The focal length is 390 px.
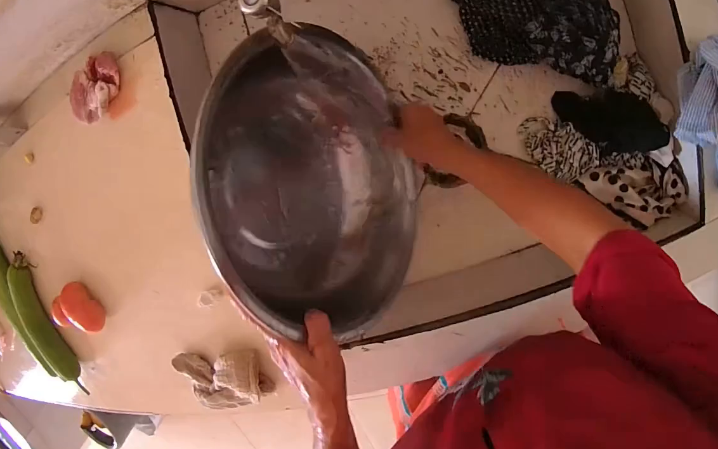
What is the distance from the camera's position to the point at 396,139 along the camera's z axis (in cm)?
49.7

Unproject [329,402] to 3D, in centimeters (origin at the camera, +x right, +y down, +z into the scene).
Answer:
(-3.2, 16.9, 34.2)

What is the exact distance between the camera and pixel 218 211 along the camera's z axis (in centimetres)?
41.2

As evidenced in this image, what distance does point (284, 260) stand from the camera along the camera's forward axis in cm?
47.0

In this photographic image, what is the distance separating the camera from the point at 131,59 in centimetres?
43.1

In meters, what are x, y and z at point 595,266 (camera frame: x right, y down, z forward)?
(0.192, 0.039, 0.276)

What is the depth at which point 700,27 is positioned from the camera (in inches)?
12.75

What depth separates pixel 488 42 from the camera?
480 mm

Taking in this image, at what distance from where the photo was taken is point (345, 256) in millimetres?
504

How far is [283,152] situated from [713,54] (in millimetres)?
576

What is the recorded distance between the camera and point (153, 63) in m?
0.427

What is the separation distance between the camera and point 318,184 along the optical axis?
520 mm

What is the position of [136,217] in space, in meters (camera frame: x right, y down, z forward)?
(-0.324, -0.002, 0.498)
